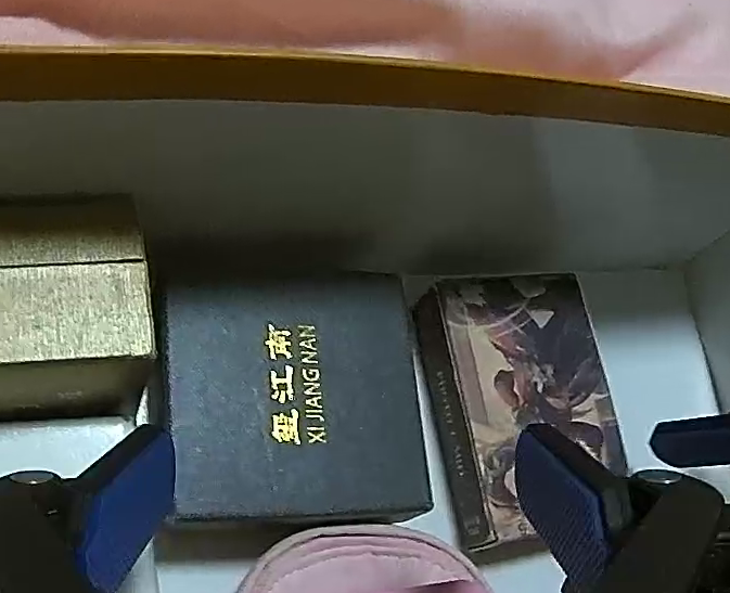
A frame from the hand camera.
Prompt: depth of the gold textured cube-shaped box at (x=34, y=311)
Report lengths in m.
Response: 0.180 meters

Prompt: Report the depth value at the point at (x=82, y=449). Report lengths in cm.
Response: 19.8 centimeters

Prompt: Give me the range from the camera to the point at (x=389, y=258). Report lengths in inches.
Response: 10.4 inches

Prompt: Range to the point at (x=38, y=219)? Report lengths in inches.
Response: 7.4 inches

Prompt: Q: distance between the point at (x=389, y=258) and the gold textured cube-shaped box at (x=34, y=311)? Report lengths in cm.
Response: 12.2 centimeters

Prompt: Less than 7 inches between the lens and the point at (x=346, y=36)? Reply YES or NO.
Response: NO

